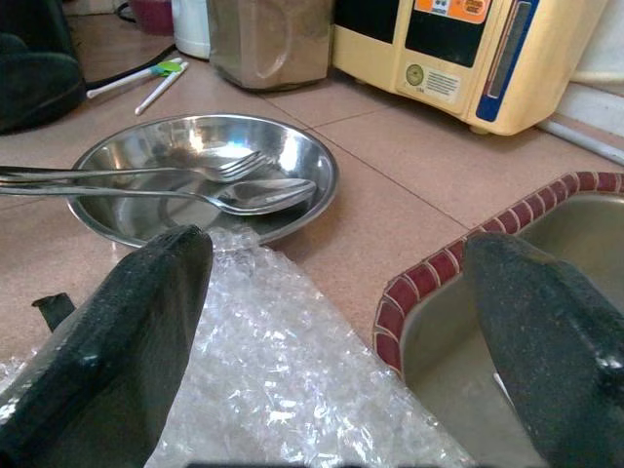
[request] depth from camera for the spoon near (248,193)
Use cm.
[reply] 26.5 centimetres
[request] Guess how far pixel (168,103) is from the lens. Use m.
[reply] 0.400 metres
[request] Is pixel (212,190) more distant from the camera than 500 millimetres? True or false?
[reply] False
